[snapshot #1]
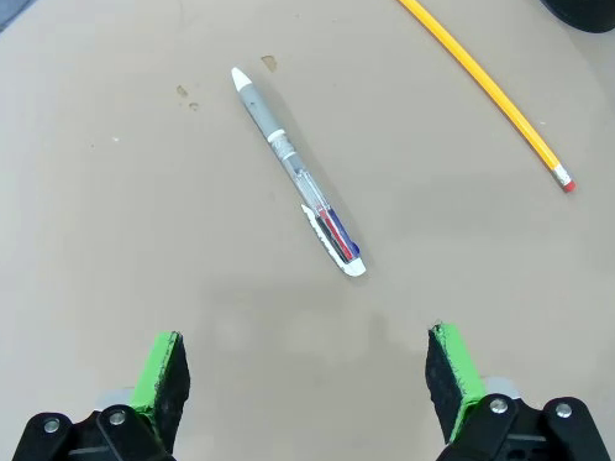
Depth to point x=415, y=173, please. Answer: 24.8cm
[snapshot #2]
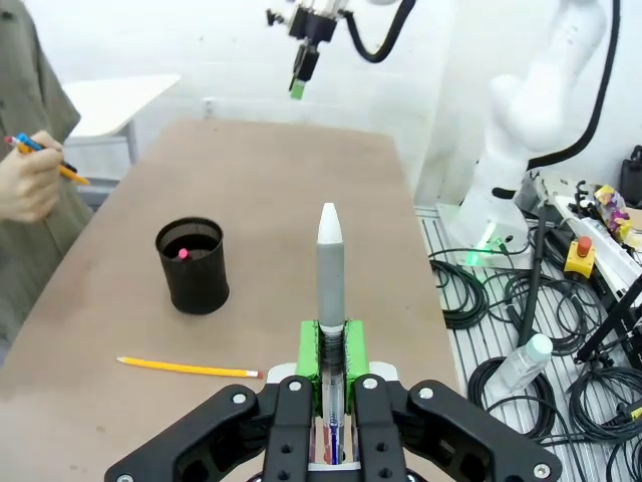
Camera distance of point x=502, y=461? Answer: 6.6cm
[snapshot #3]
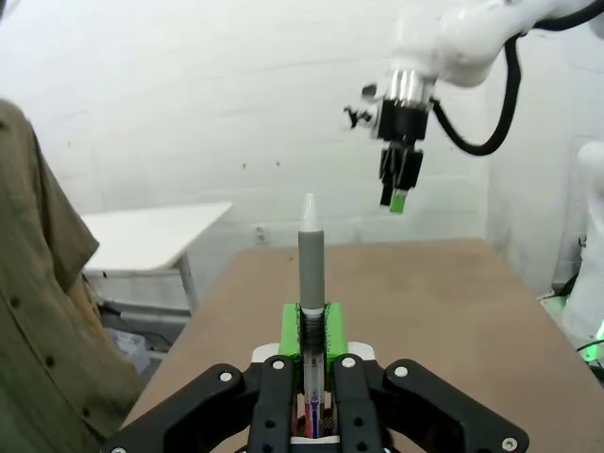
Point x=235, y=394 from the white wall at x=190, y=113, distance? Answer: 175.9cm
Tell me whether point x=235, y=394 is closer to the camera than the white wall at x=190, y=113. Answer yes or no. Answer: yes
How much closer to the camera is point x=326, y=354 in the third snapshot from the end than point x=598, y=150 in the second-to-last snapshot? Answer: 153.9cm
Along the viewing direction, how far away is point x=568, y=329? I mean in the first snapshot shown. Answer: 23.0cm
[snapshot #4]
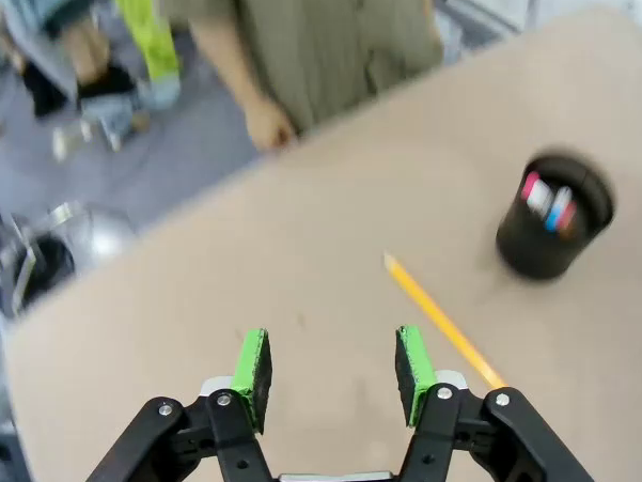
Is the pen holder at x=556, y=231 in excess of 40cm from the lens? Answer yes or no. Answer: no
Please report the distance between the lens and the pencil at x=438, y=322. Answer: 31.2cm
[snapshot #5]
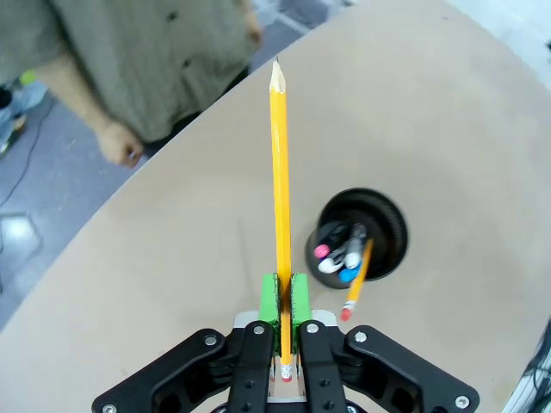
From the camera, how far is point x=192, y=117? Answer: 59.0cm
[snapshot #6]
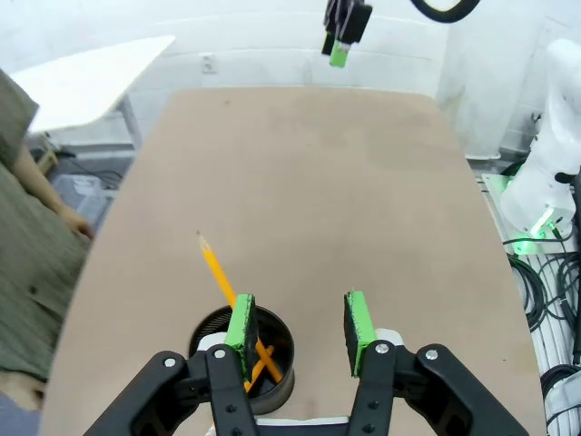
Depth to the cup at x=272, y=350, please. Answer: 27.9cm
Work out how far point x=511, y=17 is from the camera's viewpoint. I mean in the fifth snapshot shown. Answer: 93.6cm
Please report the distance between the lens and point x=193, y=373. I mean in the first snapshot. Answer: 25.4cm
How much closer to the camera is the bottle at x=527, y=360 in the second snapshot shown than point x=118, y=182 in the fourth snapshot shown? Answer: 126.4cm
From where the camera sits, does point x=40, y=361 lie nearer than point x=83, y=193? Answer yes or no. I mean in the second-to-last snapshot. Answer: yes
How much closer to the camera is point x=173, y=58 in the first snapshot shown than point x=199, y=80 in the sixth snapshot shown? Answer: 132.9cm
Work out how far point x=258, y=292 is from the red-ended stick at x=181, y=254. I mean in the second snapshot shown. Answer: 13.9cm
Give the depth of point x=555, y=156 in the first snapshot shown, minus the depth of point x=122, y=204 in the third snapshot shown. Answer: -162.3cm
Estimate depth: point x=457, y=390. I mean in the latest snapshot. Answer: 7.7cm
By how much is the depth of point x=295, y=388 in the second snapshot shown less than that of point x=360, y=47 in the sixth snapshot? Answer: 130.6cm
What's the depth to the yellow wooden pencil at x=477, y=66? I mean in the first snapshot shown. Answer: 24.4cm
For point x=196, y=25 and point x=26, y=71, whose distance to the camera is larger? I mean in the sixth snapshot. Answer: point x=196, y=25
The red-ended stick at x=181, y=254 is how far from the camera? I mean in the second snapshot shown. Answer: 37.8cm
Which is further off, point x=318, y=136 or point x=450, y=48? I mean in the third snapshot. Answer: point x=318, y=136
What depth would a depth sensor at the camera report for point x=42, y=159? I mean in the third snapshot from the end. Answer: 199.8cm
